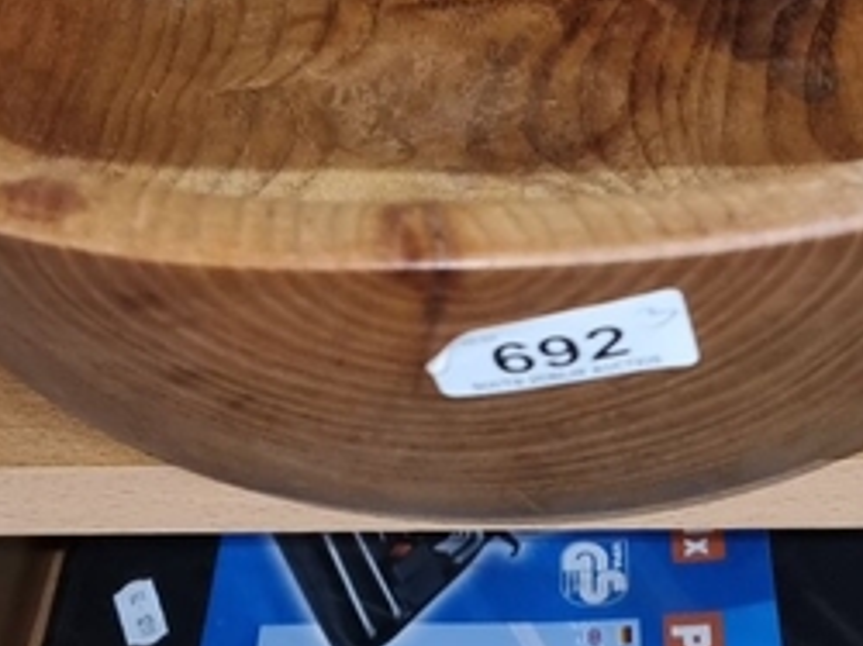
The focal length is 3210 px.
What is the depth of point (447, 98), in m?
0.85
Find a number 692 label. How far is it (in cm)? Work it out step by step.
Position in the image: (571, 347)
Endpoints: (429, 371), (688, 326)
Span in the image = √((688 - 429)² + (371 - 326)²) = 263 px
Real span ≈ 5.4 cm
Distance = focal length · real span / span in the image = 3210 · 5.4 / 263 = 65.9 cm
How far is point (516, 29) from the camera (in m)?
0.87
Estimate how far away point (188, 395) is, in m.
0.69
